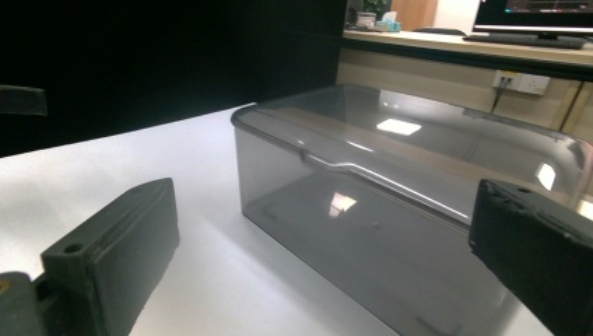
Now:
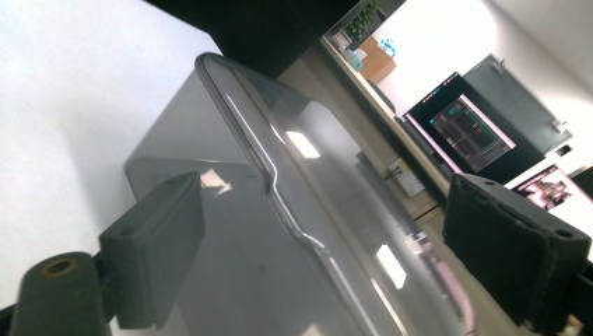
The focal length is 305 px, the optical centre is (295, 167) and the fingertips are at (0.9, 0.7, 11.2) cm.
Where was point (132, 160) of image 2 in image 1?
[244, 206]
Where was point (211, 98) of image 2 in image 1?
[253, 135]
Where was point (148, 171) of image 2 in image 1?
[258, 207]
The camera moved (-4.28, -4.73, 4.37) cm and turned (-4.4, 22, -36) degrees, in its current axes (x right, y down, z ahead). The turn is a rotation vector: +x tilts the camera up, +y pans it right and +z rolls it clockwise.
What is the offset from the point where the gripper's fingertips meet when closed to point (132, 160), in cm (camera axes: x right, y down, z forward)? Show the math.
In image 1: (244, 206)
Lens distortion: small
With the camera's turn undone = (244, 206) rotated by (4.4, -22, 36) degrees = (108, 105)
Parallax in y = 105 - 160 = -55 px
Pixels from centre = 105 - 167 = -62 px
Depth = (focal length * move down - pixels from centre * move ahead) / parallax = (305 * (-4.73) - (-62) * 4.37) / (-55) = (-1442.65 - (-270.94)) / (-55) = -1171.71 / (-55) = 21.3 cm
Right of the camera = (x - centre x) * depth / focal length = (132 - 295) * 21.3 / 305 = -11.4 cm
Down from the camera = (y - centre y) * depth / focal length = (160 - 167) * 21.3 / 305 = -0.5 cm
From the fingertips = (right, down, depth) - fingertips = (-11.4, -0.5, 21.3) - (0.9, 0.7, 11.2) = (-12.3, -1.2, 10.1) cm
Between the fingers? no
